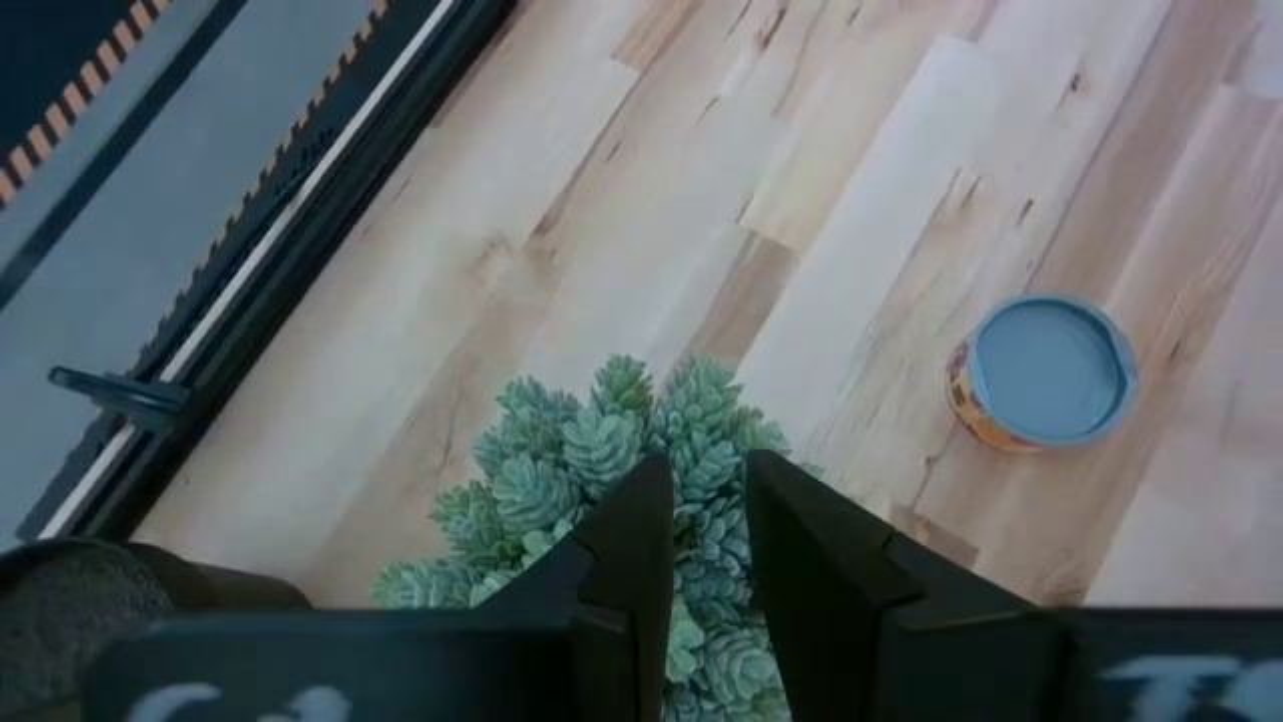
[INFO] gripper opening for the blue-topped can (meters): 0.070
[INFO] farther from viewpoint the blue-topped can vs the plant: blue-topped can
